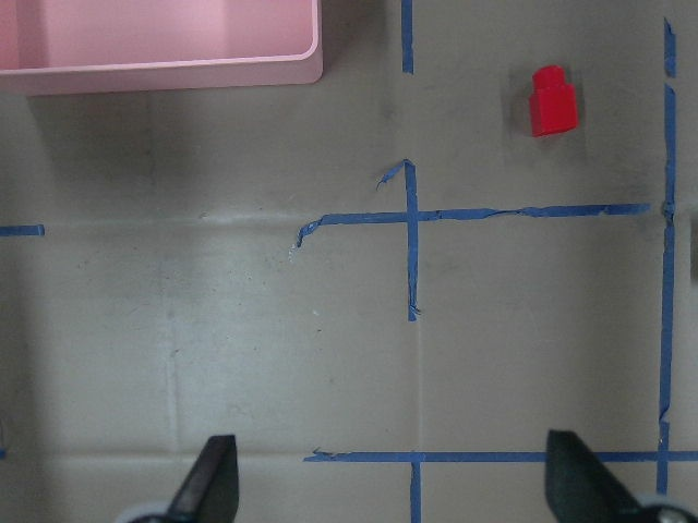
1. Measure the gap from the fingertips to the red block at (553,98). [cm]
about 38.0 centimeters
